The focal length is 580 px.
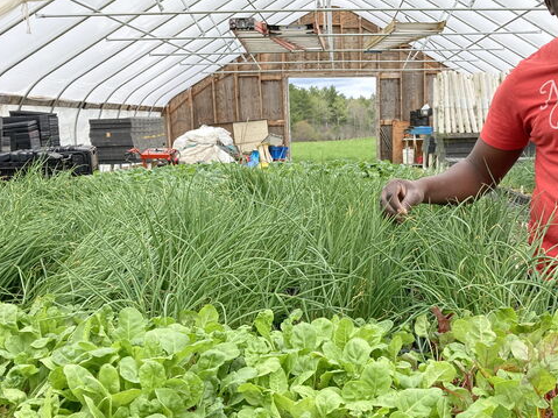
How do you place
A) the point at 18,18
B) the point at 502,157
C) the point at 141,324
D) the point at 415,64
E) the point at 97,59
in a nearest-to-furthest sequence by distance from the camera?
the point at 141,324 < the point at 502,157 < the point at 18,18 < the point at 97,59 < the point at 415,64

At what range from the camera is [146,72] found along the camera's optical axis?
50.3 ft

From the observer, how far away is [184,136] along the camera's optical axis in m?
15.7

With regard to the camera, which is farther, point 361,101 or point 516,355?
point 361,101

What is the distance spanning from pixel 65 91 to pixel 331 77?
7706 mm

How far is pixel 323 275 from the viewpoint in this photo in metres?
1.31

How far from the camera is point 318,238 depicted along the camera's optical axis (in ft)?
4.79

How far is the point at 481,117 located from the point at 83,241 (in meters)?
7.27

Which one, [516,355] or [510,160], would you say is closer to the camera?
[516,355]

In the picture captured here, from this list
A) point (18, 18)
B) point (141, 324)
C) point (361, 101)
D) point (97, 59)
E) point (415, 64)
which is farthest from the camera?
point (361, 101)

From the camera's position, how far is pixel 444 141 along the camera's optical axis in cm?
741

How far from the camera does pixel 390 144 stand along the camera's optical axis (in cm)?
1707

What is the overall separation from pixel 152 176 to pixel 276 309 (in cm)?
258

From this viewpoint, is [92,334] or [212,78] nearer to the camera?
[92,334]

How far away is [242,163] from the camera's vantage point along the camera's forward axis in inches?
117

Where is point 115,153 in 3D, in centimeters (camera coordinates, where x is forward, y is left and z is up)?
(1073, 291, 101)

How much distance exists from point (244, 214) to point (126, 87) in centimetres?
1455

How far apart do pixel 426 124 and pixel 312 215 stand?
10506mm

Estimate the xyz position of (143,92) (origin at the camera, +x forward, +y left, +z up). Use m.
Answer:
(16.51, 3.75, 3.26)

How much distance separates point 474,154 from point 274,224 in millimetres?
624

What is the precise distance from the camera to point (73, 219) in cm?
197

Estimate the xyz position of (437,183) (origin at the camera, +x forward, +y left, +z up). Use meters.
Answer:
(1.61, -0.44, 0.07)

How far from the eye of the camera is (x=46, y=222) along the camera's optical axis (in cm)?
189
